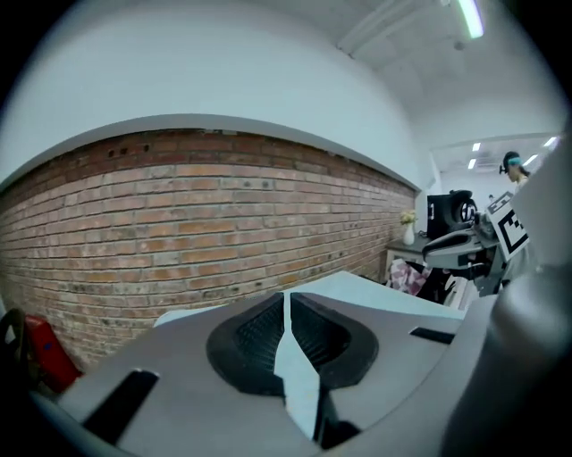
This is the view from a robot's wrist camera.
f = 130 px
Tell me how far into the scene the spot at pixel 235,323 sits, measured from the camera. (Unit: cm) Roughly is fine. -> Approx. 6 cm
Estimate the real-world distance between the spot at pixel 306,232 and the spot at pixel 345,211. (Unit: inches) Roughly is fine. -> Approx. 14 in
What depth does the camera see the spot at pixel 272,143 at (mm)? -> Approx. 604 mm
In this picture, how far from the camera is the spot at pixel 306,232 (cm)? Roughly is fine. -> Approx. 72 cm
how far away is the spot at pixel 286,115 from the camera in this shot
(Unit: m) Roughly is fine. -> Approx. 0.48 m
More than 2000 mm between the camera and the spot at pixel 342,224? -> Nope
